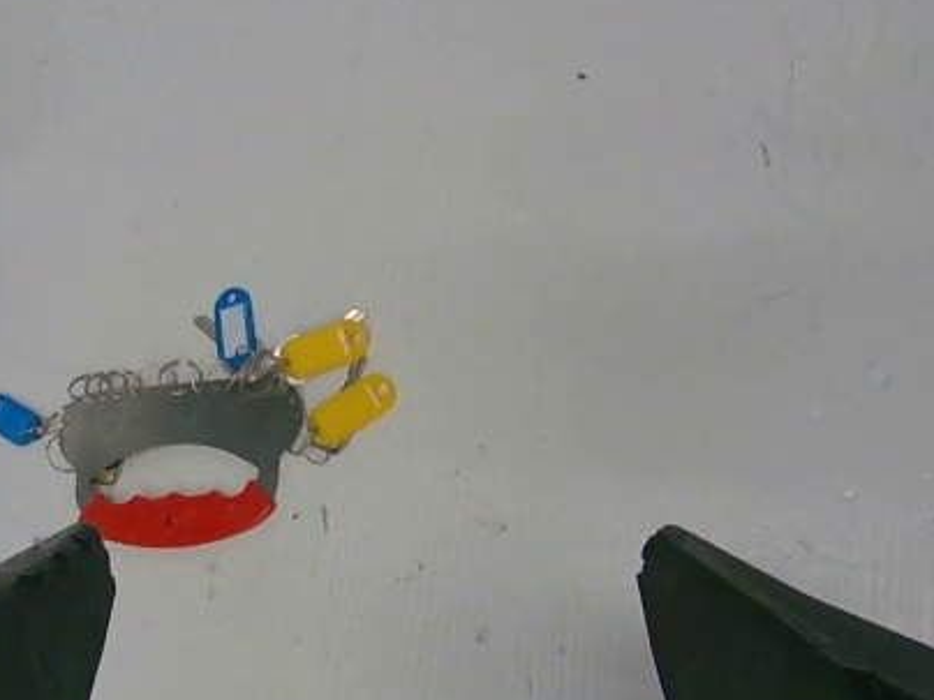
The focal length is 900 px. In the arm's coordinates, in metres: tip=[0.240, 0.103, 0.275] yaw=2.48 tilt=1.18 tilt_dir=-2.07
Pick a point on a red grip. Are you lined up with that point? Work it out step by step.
Red grip: pixel (174, 520)
Going straight down, the gripper lands at: (610, 624)
Gap right in the picture ~ -0.224 m
Gap up in the picture ~ 0.059 m
Picture right, in the arm's axes = (cos(yaw), sin(yaw)) = (cos(2.48), sin(2.48)) = (-0.789, 0.614)
Picture up, in the arm's axes = (-sin(yaw), cos(yaw)) = (-0.614, -0.789)
Move = gap right * picture right + gap up * picture up = -0.224 * (-0.789, 0.614) + 0.059 * (-0.614, -0.789) = (0.141, -0.184) m
Target = tip + move = (0.240, 0.103) + (0.141, -0.184) = (0.381, -0.081) m
Distance to move = sqrt(0.141**2 + (-0.184)**2) = 0.232 m
Lined up (within 0.02 m)? 0.232 >= 0.02, so no
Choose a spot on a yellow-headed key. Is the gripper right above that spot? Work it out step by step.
Yellow-headed key: pixel (343, 416)
Going straight down, the gripper lands at: (610, 624)
Gap right in the picture ~ -0.125 m
Gap up in the picture ~ 0.105 m
Picture right, in the arm's axes = (cos(yaw), sin(yaw)) = (cos(2.48), sin(2.48)) = (-0.789, 0.614)
Picture up, in the arm's axes = (-sin(yaw), cos(yaw)) = (-0.614, -0.789)
Move = gap right * picture right + gap up * picture up = -0.125 * (-0.789, 0.614) + 0.105 * (-0.614, -0.789) = (0.034, -0.160) m
Target = tip + move = (0.240, 0.103) + (0.034, -0.160) = (0.274, -0.057) m
Distance to move = sqrt(0.034**2 + (-0.160)**2) = 0.164 m
Lined up (within 0.02 m)? 0.164 >= 0.02, so no
